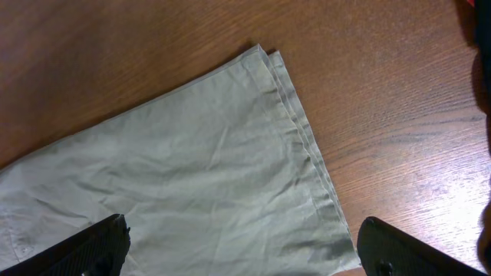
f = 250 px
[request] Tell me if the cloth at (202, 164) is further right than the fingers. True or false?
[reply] False.
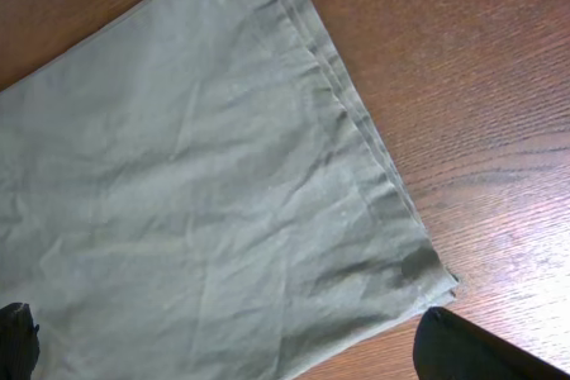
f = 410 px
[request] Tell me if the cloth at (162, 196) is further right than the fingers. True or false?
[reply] False.
